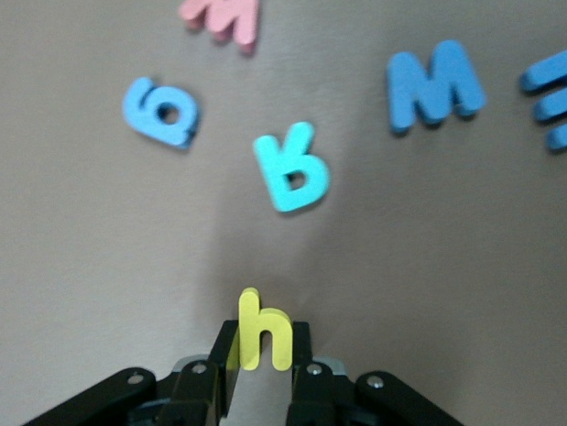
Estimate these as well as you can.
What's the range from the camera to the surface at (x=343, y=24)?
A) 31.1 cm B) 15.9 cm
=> B) 15.9 cm
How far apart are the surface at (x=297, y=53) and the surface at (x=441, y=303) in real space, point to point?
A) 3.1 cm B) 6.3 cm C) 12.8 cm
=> C) 12.8 cm
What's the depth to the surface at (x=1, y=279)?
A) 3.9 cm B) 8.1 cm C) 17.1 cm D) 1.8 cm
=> C) 17.1 cm
